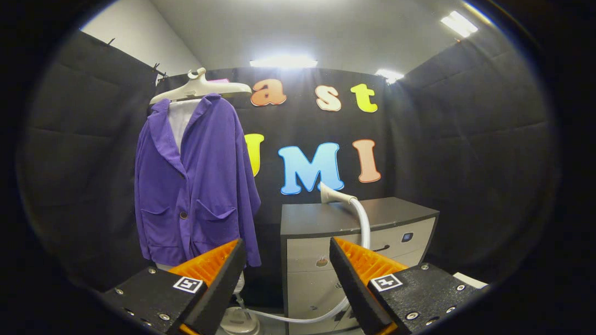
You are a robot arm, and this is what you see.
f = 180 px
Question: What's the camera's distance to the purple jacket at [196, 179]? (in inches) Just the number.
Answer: 15.8

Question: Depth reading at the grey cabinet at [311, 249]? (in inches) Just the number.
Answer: 16.3

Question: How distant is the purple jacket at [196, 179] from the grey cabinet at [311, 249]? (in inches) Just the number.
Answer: 14.0

